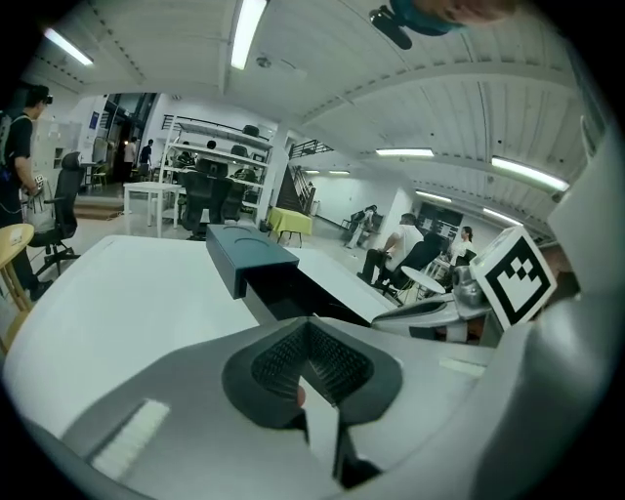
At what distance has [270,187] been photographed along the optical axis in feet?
10.043

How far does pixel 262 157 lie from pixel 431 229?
6383 millimetres

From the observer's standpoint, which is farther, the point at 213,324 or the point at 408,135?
the point at 408,135

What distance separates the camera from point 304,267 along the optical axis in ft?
1.530

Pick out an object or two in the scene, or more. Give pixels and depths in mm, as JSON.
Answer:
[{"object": "box", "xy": [248, 257], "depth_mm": 268}]

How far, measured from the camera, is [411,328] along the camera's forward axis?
0.114 meters

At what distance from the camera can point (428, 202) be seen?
193.16 inches

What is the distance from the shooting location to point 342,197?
555.8cm

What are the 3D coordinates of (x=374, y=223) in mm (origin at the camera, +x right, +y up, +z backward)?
(2216, 816, -4633)

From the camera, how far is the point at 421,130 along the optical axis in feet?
5.787

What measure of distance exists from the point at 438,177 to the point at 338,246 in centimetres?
349.9

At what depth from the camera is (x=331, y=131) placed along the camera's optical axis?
3.032 m

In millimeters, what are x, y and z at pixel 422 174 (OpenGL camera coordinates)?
(3327, 2136, -3394)

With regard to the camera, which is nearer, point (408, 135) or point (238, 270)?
point (238, 270)

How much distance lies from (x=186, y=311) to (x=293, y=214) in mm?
2494

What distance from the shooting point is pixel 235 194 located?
6.452 ft

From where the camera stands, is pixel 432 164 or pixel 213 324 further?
pixel 432 164

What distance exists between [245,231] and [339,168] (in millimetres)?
5985
